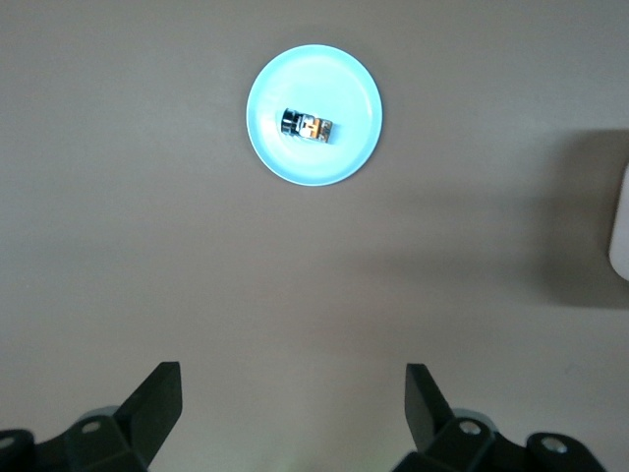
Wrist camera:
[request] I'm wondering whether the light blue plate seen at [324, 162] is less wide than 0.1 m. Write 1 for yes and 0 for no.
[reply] 0
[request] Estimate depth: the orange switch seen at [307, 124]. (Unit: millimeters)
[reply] 505 mm
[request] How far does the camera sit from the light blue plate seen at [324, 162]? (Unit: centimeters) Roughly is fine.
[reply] 55 cm
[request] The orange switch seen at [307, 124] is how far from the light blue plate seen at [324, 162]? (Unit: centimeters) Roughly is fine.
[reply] 6 cm
